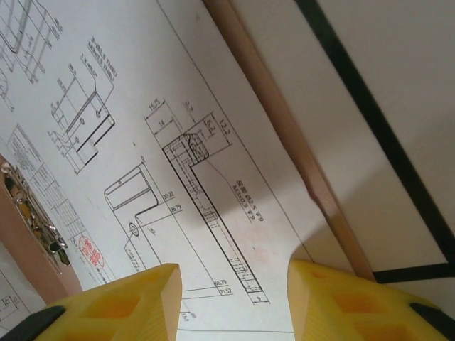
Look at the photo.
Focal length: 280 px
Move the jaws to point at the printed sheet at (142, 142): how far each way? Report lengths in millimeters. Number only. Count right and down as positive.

[-34, -36]

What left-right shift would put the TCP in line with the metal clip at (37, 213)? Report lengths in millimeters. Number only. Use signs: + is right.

-137

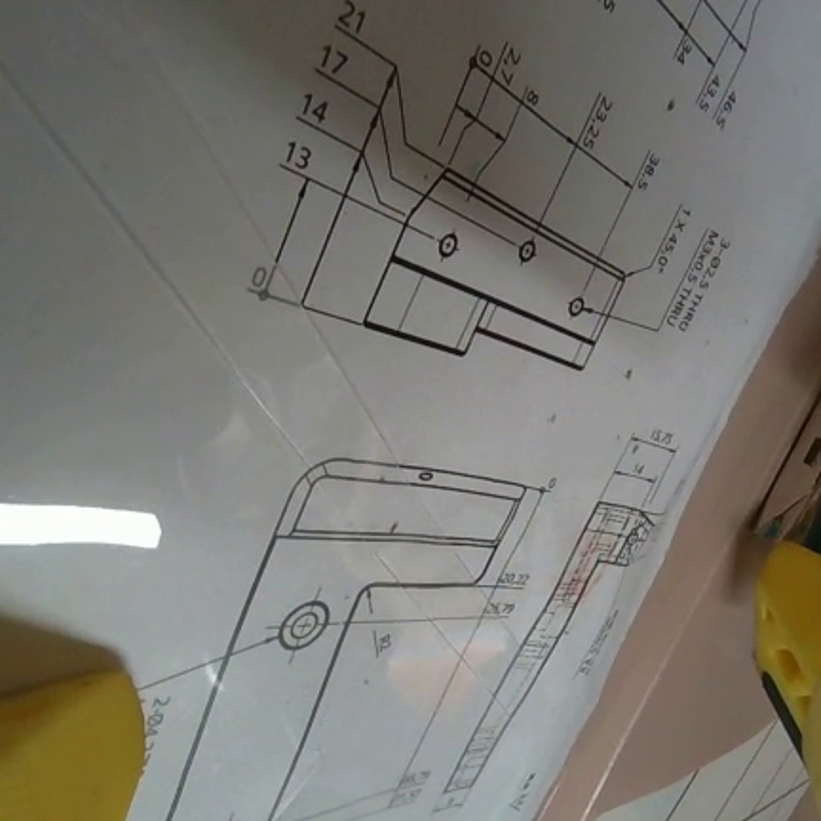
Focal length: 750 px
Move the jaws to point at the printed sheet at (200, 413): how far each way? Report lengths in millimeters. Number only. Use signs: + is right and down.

[-29, -39]

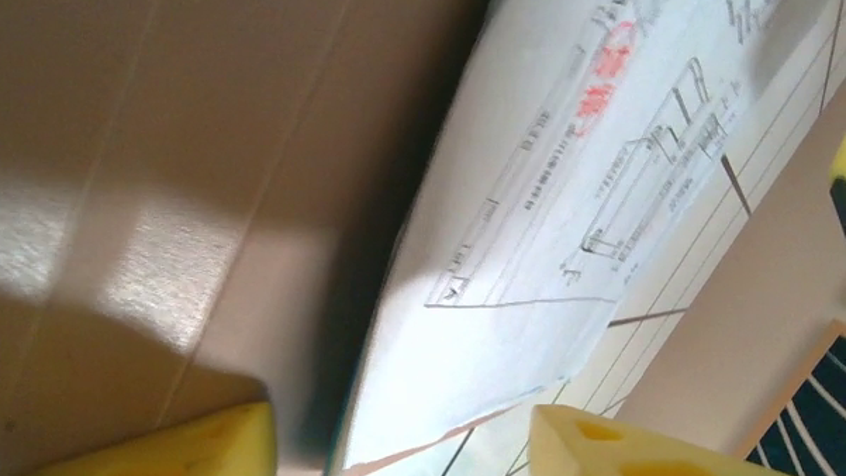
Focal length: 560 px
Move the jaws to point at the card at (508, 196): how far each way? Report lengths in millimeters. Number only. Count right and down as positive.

[+22, -27]

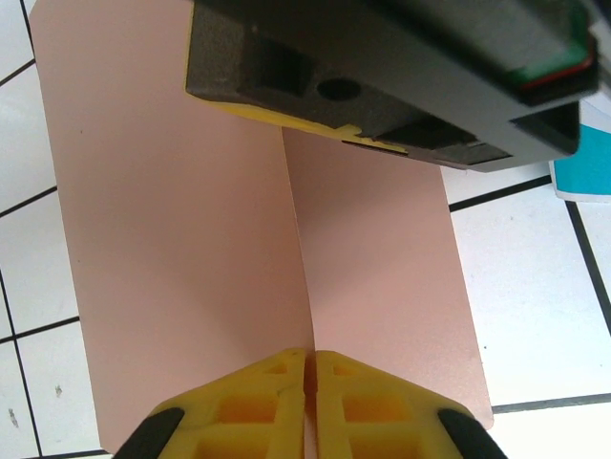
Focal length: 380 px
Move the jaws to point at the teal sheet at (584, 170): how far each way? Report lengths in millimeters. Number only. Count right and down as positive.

[+120, -24]

